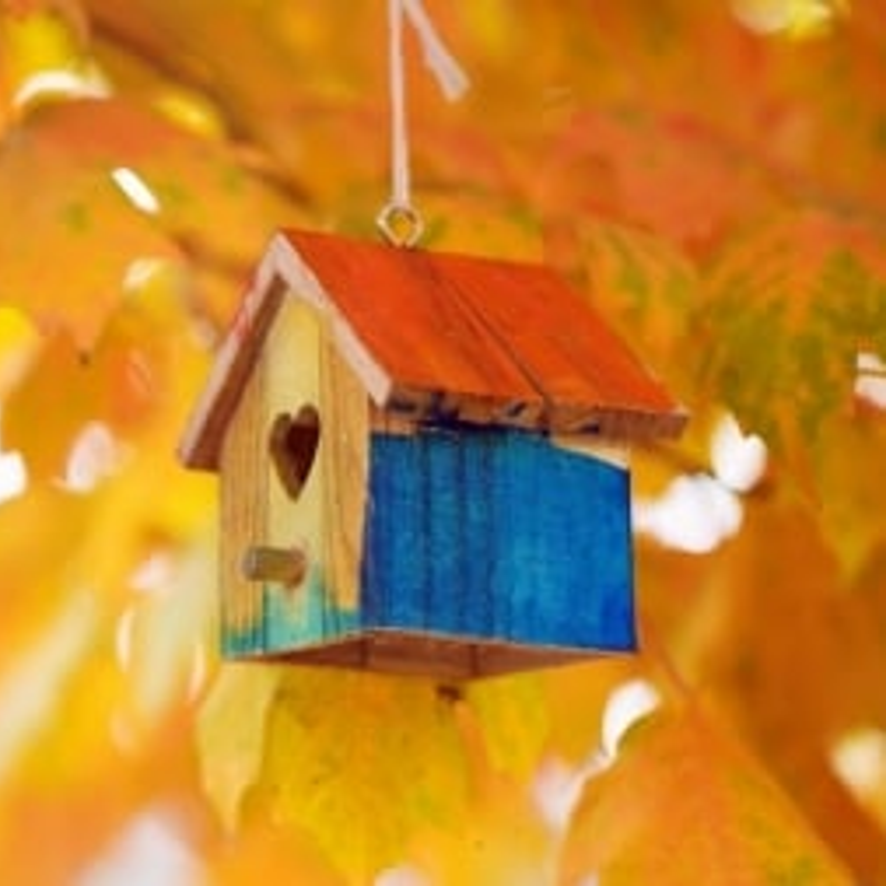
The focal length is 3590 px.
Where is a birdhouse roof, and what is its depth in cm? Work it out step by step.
Position in the image: (443, 344)
Edge pixels: (236, 316), (681, 407)
Apparent size = √((681 - 236)² + (407 - 316)²) = 454 px
Physical size ≈ 8.1 cm
Distance from the camera = focal length × physical size / apparent size = 3590 × 8.1 / 454 = 64.1 cm
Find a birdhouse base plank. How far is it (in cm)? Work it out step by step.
Position in the image: (428, 656)
Edge pixels: (225, 653), (625, 653)
Apparent size = 625 - 225 = 400 px
Physical size ≈ 7.7 cm
Distance from the camera = focal length × physical size / apparent size = 3590 × 7.7 / 400 = 69.1 cm
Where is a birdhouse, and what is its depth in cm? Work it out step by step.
Position in the image: (421, 464)
Edge pixels: (222, 348), (632, 583)
Apparent size = √((632 - 222)² + (583 - 348)²) = 473 px
Physical size ≈ 8.5 cm
Distance from the camera = focal length × physical size / apparent size = 3590 × 8.5 / 473 = 64.5 cm
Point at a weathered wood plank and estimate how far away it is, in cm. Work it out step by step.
Position in the image: (499, 541)
Edge pixels: (369, 509), (632, 576)
Apparent size = √((632 - 369)² + (576 - 509)²) = 271 px
Physical size ≈ 4.9 cm
Distance from the camera = focal length × physical size / apparent size = 3590 × 4.9 / 271 = 64.9 cm
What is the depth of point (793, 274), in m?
0.768
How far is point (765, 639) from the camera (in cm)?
90.2
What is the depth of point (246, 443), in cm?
69.6
